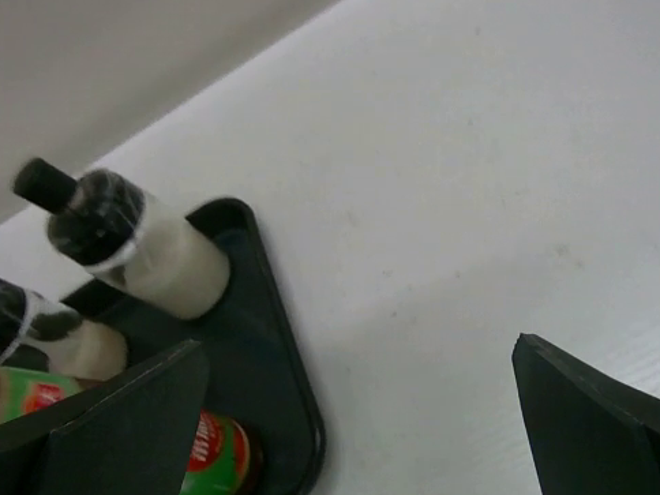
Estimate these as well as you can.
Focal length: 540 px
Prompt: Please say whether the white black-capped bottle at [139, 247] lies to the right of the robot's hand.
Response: no

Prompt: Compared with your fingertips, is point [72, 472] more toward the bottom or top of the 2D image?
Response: bottom

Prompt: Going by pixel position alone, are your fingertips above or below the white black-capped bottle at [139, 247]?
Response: below

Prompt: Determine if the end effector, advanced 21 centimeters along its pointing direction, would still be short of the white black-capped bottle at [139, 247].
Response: no

